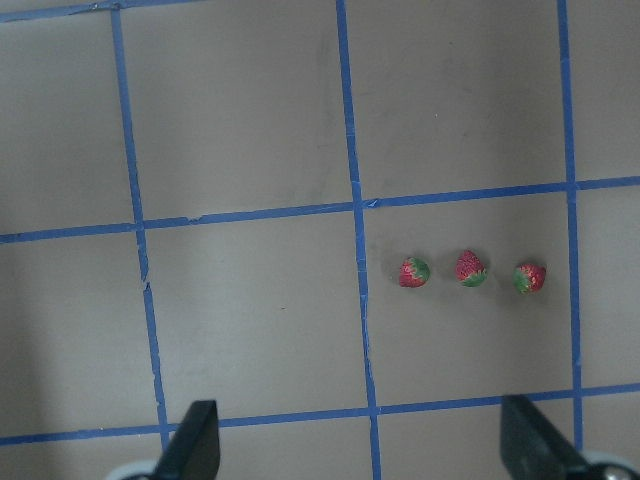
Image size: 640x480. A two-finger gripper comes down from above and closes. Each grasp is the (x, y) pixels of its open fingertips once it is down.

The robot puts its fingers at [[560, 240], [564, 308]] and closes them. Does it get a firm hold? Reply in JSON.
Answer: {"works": false, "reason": "misses"}

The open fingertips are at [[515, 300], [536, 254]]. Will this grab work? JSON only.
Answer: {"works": true}

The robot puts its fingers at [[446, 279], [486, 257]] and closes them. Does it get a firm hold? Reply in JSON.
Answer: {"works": true}

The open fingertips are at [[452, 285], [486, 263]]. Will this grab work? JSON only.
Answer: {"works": true}

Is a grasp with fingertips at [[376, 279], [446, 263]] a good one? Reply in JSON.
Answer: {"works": true}

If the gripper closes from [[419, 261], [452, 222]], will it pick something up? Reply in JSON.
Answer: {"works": false, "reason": "finger_hits_object"}

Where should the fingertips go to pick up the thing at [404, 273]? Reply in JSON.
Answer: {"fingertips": [[394, 291], [427, 253]]}

